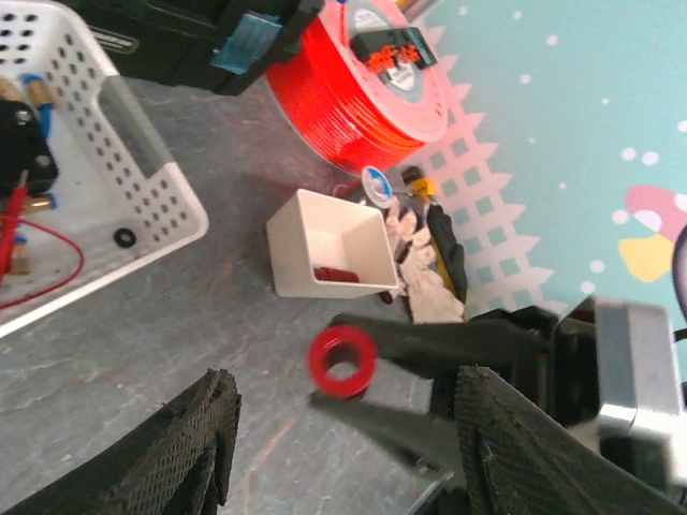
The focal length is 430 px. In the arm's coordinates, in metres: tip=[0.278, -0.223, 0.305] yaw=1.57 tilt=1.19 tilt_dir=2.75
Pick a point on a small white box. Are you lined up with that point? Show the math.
Small white box: at (290, 252)
Spot straight below the gripper: (47, 513)
Error right in the picture ≈ 0.135 m
Error up in the picture ≈ 0.251 m
Picture right, in the arm's axes = (cos(yaw), sin(yaw)) = (cos(1.57), sin(1.57)) = (0.001, 1.000)
Picture up, in the arm's axes = (-sin(yaw), cos(yaw)) = (-1.000, 0.001)
Move = error right × picture right + error up × picture up = 0.135 × (0.001, 1.000) + 0.251 × (-1.000, 0.001) = (-0.251, 0.135) m
New position = tip + move = (0.278, -0.223) + (-0.251, 0.135) = (0.027, -0.088) m
Distance to move = √((-0.251)² + 0.135²) = 0.285 m
Lined up (within 0.02 m)? 0.285 ≥ 0.02, so no
